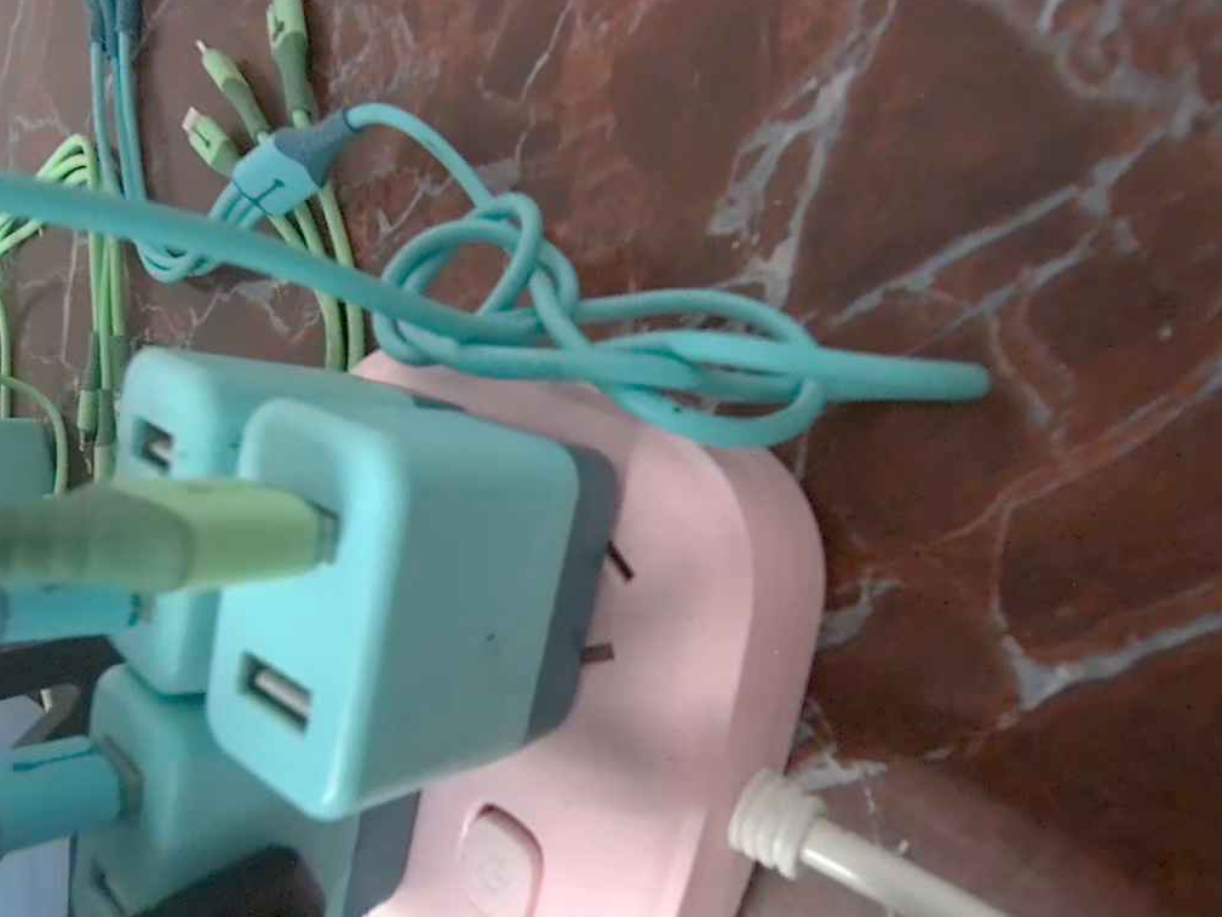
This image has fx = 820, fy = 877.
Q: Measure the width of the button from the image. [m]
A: 0.016
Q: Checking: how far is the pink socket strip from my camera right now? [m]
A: 0.111
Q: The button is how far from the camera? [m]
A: 0.130
